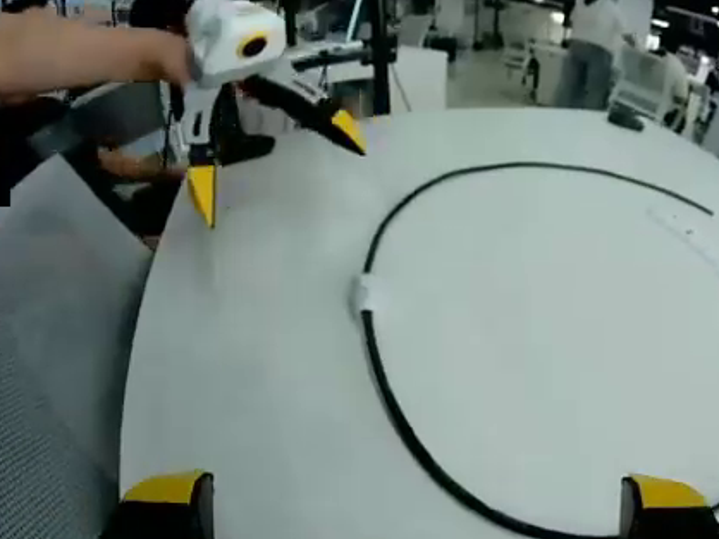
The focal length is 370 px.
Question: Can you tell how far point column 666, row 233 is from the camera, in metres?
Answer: 0.293 metres

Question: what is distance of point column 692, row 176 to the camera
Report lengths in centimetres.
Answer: 41.9 centimetres

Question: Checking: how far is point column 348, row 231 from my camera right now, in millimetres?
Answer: 323 millimetres

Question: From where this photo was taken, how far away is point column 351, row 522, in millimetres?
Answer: 141 millimetres

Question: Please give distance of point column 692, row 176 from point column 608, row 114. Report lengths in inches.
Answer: 12.6 inches

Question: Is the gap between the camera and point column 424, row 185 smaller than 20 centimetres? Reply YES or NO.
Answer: NO

